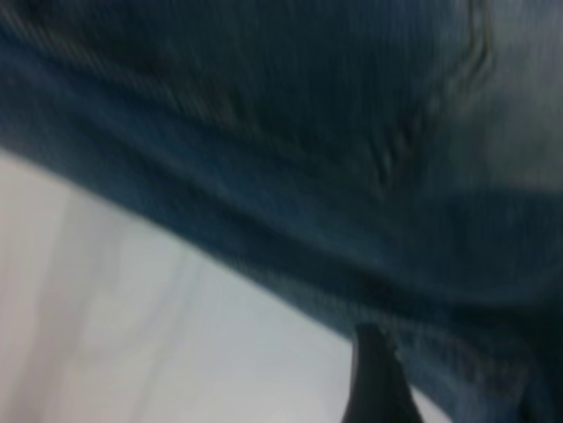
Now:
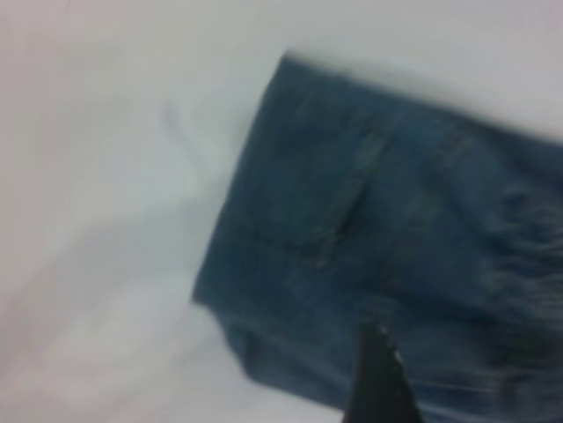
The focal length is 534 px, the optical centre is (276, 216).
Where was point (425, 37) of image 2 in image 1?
out of view
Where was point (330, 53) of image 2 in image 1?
out of view
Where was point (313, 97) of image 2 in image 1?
out of view
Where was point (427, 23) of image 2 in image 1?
out of view
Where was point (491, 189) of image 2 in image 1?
out of view
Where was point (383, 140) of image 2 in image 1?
out of view
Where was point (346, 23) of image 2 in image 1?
out of view
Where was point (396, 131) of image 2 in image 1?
out of view
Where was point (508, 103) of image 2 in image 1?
out of view
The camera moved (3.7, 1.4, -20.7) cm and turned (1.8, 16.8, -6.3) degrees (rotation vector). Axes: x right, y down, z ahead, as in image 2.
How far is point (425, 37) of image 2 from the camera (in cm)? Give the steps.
Match in image 1: out of view, so can't triangulate
Depth by eye ~ 38.9 cm
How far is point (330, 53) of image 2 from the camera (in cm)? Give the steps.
Match in image 1: out of view, so can't triangulate
Depth by eye ~ 41.0 cm
